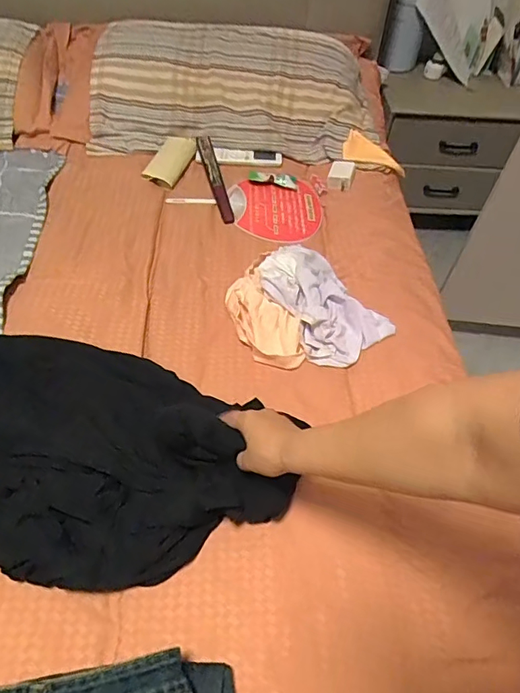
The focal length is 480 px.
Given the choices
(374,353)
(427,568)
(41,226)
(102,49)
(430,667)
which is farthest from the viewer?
(102,49)

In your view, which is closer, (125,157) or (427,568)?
(427,568)

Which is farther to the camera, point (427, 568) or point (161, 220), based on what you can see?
point (161, 220)

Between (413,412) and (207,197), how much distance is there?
793 millimetres

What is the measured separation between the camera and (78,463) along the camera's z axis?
1.971ft

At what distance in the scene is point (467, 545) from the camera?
0.59 m

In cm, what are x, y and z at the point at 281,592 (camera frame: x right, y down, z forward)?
(2.5, 28.3, 55.3)

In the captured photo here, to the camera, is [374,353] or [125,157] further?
[125,157]

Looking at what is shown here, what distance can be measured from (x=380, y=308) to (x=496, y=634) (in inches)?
19.33

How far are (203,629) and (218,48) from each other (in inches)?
49.85

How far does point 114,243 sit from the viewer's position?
36.49 inches

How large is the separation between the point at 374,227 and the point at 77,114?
2.551 feet

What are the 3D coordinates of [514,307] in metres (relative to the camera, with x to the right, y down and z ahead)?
(0.748, -0.116, 1.412)

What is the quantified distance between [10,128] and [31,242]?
0.40 m

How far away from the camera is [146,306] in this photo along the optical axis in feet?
2.73

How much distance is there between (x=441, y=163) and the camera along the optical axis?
1.60 m

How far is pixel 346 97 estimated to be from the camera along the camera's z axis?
1.20 metres

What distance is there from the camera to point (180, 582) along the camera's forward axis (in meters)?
0.55

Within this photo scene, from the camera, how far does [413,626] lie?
54.4 cm

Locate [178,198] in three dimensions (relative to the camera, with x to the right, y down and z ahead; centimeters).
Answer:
(-17.4, -31.8, 102.9)

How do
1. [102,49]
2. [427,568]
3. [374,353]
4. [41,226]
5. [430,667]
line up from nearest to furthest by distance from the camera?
[430,667], [427,568], [374,353], [41,226], [102,49]

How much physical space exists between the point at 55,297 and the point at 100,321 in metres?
0.10

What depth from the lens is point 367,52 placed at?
1.47m
